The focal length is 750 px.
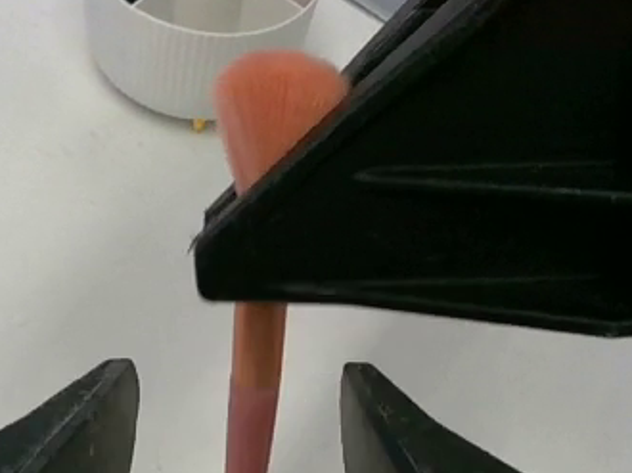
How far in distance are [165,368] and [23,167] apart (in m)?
0.16

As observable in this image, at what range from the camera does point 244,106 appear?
13.6 centimetres

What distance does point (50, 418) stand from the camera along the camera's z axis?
0.11 m

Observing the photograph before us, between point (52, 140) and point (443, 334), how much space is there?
0.903 feet

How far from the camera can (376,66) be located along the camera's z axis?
0.14 meters

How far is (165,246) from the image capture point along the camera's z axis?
1.481 feet

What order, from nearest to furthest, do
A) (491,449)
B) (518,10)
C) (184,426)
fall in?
(518,10) < (184,426) < (491,449)

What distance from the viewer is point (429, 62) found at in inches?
4.62

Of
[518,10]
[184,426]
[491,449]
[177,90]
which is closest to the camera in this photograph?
[518,10]

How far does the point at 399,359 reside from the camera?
45.0 cm

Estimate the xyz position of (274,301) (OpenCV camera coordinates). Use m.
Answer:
(-0.008, 0.012, 0.136)

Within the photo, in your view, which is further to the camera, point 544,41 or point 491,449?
point 491,449

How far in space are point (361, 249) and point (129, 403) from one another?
5.7cm

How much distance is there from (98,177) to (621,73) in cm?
39.2

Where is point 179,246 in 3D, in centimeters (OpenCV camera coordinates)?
(-8.4, 0.6, 45.4)

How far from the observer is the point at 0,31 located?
0.51 metres

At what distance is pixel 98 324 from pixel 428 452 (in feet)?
1.14

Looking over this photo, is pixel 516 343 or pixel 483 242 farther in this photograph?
pixel 516 343

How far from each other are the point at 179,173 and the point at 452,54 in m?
0.38

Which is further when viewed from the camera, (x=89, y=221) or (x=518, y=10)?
(x=89, y=221)

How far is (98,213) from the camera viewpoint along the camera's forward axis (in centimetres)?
45.2

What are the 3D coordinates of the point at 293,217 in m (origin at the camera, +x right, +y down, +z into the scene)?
(-0.004, -0.003, 0.129)

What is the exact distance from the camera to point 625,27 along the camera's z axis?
0.12 meters
